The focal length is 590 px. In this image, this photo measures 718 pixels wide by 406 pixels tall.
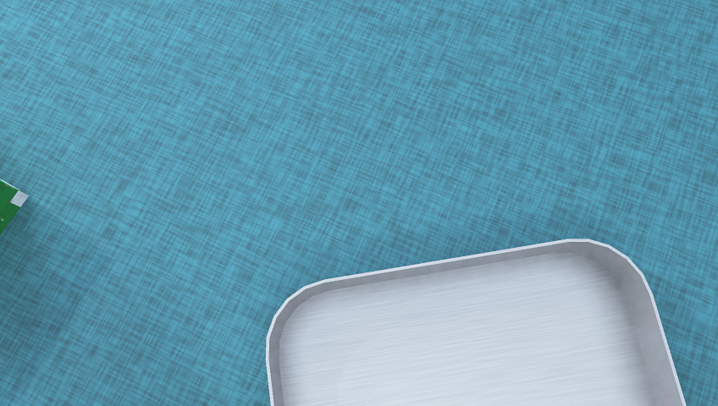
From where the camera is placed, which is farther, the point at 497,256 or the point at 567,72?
the point at 567,72

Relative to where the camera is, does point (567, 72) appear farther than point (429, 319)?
Yes

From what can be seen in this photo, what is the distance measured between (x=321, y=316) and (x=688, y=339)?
25.9 centimetres

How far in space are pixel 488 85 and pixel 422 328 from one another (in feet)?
0.66

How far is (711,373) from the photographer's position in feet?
1.34

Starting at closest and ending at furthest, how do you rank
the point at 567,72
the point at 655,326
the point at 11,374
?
the point at 655,326 < the point at 11,374 < the point at 567,72

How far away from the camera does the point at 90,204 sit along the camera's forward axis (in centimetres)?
46.2

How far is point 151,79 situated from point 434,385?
33.0cm

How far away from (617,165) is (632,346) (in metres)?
0.14

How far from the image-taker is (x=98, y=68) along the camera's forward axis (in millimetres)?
495

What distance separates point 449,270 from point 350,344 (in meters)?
0.09

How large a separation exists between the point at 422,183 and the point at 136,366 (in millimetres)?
248

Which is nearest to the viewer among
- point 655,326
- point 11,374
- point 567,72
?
point 655,326

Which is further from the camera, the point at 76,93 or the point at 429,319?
the point at 76,93

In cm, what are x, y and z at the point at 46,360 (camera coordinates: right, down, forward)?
(-22.7, 11.5, 43.0)

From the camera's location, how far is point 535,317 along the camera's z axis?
420mm

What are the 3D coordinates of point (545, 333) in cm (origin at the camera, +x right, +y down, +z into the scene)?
(13.1, 9.2, 41.7)

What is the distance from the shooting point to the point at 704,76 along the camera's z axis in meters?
0.47

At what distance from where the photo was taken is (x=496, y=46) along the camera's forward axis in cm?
48.4

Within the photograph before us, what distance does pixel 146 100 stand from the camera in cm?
48.5

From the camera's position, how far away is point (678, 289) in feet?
1.39

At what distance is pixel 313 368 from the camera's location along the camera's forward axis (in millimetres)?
417

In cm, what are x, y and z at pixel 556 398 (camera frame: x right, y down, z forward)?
(13.5, 13.4, 40.5)
